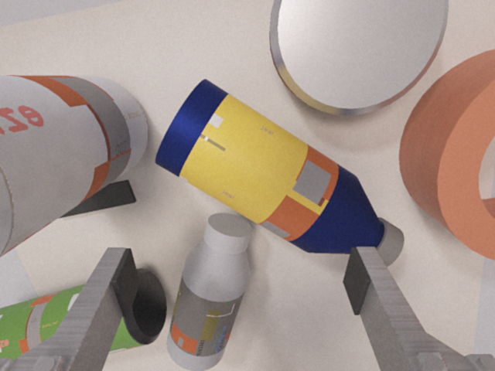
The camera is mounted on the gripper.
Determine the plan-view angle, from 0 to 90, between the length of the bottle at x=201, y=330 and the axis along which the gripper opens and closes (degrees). 75°.
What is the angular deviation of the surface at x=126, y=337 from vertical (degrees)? 84°.
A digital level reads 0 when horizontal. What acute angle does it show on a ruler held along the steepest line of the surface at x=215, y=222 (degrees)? 90°.
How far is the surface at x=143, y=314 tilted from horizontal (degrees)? 90°.
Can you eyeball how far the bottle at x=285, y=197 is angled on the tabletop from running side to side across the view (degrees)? 32°.
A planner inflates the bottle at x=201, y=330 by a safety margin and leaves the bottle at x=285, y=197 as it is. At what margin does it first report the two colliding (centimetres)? 1.1 centimeters.
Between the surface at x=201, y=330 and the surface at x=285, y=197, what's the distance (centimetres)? 11.3 centimeters.
